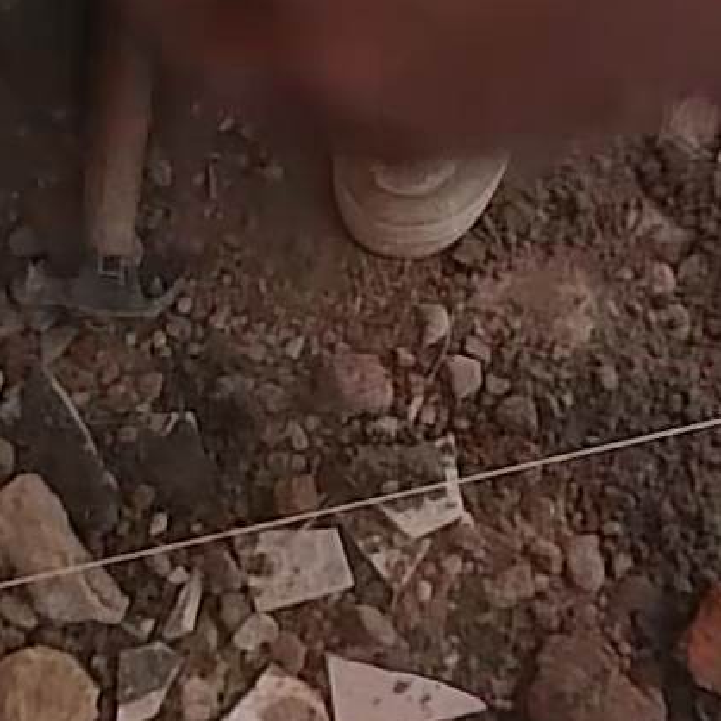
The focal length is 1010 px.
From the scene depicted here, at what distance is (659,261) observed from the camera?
2.120 ft

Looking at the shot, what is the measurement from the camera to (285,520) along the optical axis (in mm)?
562

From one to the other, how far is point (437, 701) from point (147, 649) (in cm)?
16.1

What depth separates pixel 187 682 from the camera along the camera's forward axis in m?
0.545

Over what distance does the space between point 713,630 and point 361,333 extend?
0.255 m

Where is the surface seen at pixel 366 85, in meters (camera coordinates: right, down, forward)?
(0.001, -0.050, 0.187)

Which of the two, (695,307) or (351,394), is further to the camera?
(695,307)

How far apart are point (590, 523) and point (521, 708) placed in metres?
0.112

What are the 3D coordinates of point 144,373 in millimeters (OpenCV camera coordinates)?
(-128, 8, 593)

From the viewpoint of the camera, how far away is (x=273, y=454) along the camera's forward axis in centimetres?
57.7

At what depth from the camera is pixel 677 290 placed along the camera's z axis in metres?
0.643

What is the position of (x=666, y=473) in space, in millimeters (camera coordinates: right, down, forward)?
(177, 66, 602)

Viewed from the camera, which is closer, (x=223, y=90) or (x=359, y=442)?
(x=359, y=442)

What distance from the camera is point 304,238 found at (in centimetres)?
61.2

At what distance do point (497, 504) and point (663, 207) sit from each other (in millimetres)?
221

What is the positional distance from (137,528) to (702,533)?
32.4 centimetres

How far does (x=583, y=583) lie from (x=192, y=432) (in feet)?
0.789

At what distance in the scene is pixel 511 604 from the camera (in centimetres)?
57.0

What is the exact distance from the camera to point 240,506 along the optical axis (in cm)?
56.5

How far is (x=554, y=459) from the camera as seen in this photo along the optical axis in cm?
59.1
